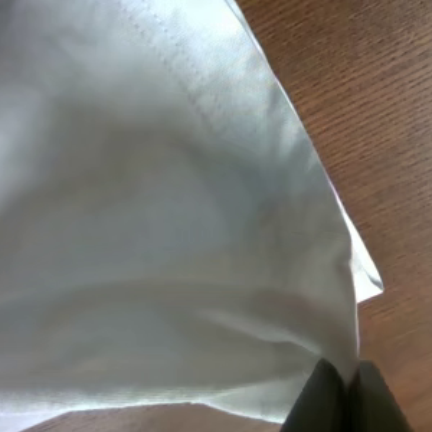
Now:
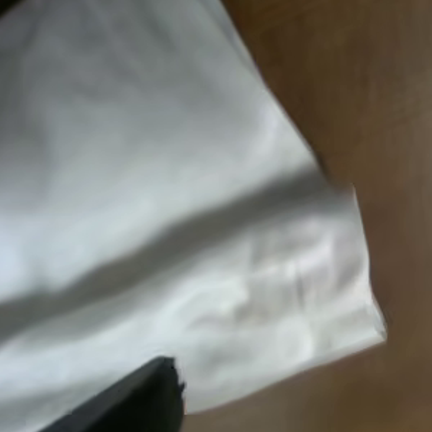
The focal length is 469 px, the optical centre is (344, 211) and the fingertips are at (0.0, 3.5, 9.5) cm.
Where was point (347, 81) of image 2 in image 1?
[337, 31]
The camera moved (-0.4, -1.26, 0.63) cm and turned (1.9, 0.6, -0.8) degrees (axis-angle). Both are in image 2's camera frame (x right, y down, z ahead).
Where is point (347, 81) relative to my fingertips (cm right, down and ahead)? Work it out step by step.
In image 1: (337, 31)
Lens distortion: small
Without the rotation = (337, 31) rotated by (-1.9, -0.6, 0.8) degrees = (335, 48)
Shift in y = 48 − 81 = -33 px
Pixels from centre = 48 − 211 = -163 px
Depth = (focal length × move down − pixels from centre × move ahead) / shift = (469 × (-1.26) − (-163) × 0.63) / (-33) = (-590.94 − (-102.69)) / (-33) = -488.25 / (-33) = 14.8 cm
Right of the camera = (x − centre x) × depth / focal length = (347 − 344) × 14.8 / 469 = 0.1 cm
Down from the camera = (y − centre y) × depth / focal length = (81 − 211) × 14.8 / 469 = -4.1 cm
Offset = (right, down, depth) − fingertips = (0.1, -4.1, 14.8) − (0.0, 3.5, 9.5) = (0.1, -7.6, 5.3) cm
Between the fingers? no
